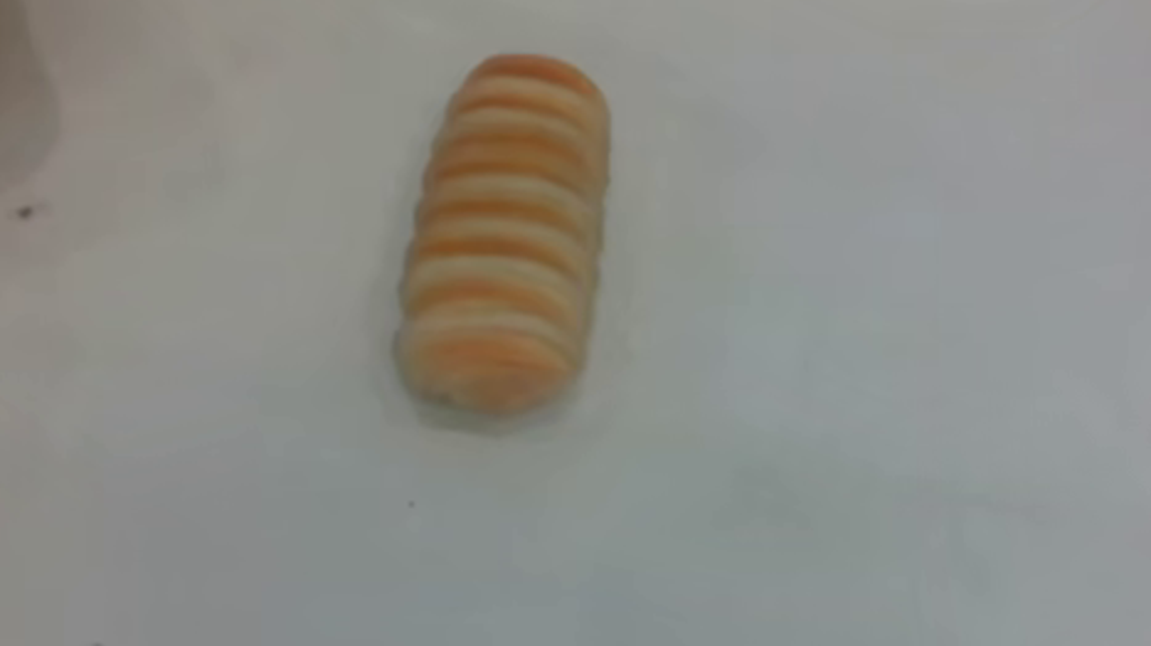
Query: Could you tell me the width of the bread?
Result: 0.061 metres
